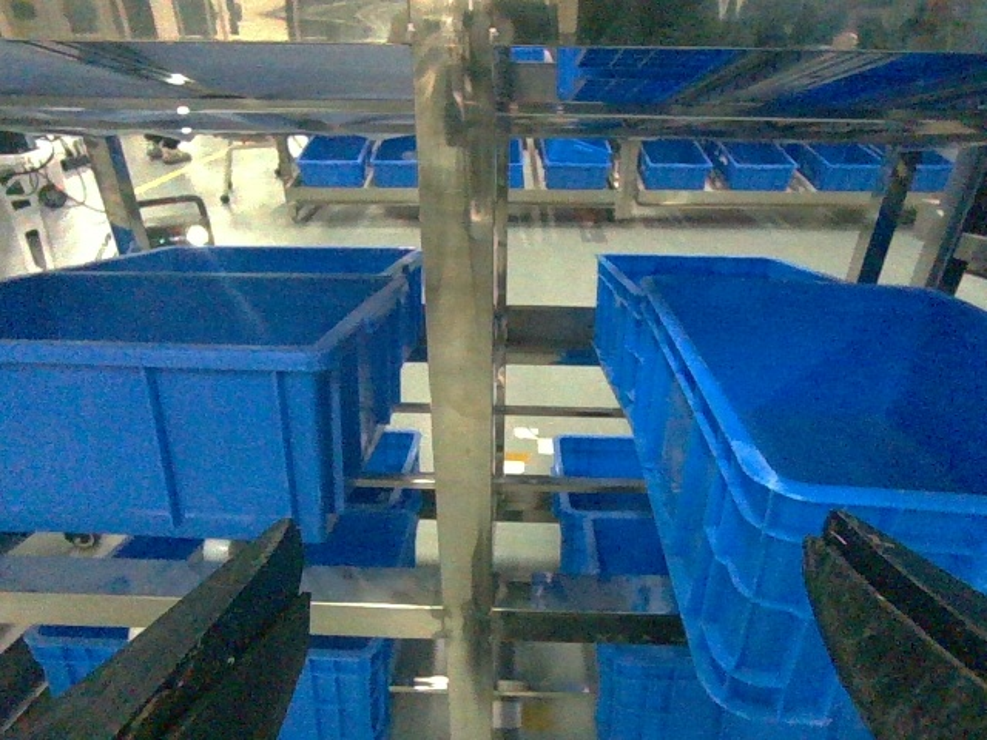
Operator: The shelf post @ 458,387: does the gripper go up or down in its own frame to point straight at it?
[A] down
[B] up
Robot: A
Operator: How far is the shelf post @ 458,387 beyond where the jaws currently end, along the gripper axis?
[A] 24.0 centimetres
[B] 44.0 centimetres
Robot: A
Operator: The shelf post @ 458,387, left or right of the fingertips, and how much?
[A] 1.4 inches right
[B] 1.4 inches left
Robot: B
